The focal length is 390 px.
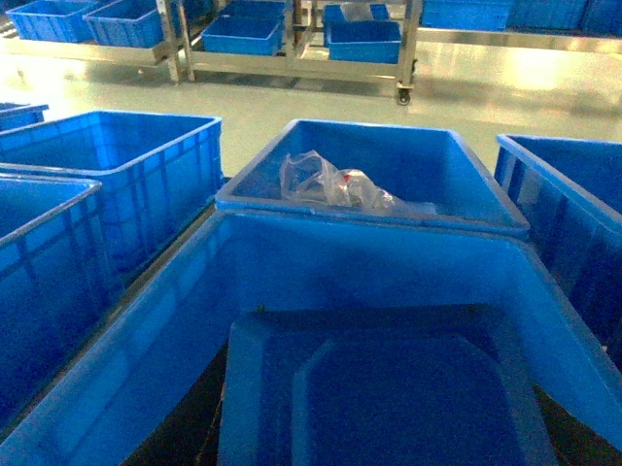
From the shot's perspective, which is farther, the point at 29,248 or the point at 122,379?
the point at 29,248

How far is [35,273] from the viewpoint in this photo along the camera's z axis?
15.40 inches

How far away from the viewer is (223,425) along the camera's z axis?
6.2 cm

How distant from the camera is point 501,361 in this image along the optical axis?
0.063 meters

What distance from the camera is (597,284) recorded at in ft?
1.457

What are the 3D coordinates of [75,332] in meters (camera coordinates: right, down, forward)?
(-0.287, 0.106, 0.459)

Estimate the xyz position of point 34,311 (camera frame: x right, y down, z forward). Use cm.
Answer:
(-28.8, 6.9, 39.6)

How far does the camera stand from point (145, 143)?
36.01 inches

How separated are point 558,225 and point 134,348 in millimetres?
544

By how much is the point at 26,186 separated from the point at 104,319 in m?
0.195

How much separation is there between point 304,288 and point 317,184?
24.6 cm

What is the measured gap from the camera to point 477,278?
41.2 centimetres

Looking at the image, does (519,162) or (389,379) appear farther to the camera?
(519,162)

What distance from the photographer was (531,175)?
0.647 metres

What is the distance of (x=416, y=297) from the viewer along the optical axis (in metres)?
0.438

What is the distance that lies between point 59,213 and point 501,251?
45.8cm

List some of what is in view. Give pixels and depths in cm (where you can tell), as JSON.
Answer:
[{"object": "clear plastic bag", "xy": [330, 183]}, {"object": "big bare blue bin", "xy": [369, 257], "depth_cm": 42.9}]

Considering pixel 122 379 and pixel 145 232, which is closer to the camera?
pixel 122 379
